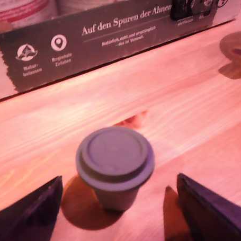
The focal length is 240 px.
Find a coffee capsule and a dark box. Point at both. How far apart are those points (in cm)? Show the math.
Coffee capsule: at (115, 165), depth ≈ 9.9 cm
Dark box: at (97, 36), depth ≈ 19.5 cm
Gap across the image ≈ 9.0 cm
Depth gap = 19.5 - 9.9 = 9.6 cm
Distance = sqrt(gap across the image^2 + depth gap^2) = sqrt(9.0^2 + 9.6^2) = 13.2 cm
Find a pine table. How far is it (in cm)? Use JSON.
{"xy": [213, 137], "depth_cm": 16.0}
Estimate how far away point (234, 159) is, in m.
0.147
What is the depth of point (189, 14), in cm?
23.2
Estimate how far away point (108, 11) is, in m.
0.186
